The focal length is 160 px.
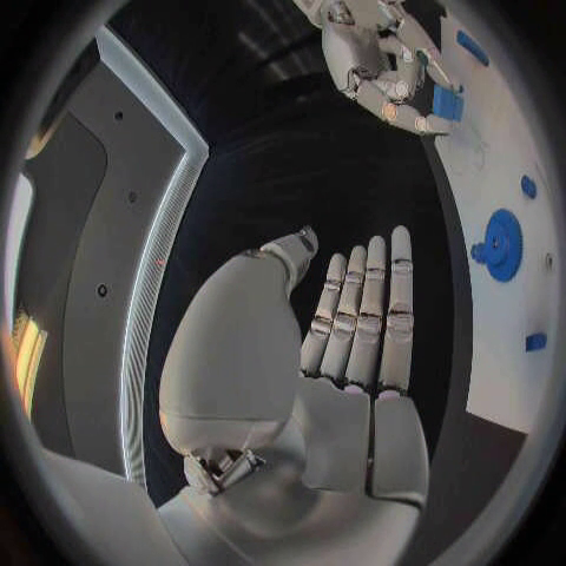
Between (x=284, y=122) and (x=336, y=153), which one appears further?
(x=284, y=122)

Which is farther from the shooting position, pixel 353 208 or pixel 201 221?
pixel 201 221

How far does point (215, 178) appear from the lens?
120.3 cm

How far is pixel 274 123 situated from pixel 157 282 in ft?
4.90

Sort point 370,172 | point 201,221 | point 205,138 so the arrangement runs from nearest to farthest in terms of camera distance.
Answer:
point 370,172
point 201,221
point 205,138

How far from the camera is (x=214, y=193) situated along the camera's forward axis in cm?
113.2

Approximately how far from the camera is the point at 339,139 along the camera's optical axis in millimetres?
708

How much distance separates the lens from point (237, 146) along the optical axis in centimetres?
118.3

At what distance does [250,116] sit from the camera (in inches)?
44.68

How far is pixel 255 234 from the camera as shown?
800 millimetres

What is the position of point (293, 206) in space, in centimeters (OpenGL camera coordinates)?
(3.7, 29.0, -73.2)

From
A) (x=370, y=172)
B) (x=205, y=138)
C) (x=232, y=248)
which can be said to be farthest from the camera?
(x=205, y=138)

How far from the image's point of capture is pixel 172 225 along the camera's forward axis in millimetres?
1311

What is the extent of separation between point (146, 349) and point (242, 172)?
143.9 cm

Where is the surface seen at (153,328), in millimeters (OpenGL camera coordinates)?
(-1145, -319, -1092)

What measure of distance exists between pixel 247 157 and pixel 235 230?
1.781 ft

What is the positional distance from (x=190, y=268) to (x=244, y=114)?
1196 millimetres

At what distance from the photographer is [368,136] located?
24.89 inches

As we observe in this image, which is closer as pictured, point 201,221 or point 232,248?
point 232,248

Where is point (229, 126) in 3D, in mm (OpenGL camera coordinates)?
(-569, 1274, -1276)

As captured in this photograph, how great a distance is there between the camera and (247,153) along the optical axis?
1.06m

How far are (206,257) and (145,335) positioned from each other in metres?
0.85

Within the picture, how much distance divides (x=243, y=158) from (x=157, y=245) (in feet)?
3.39
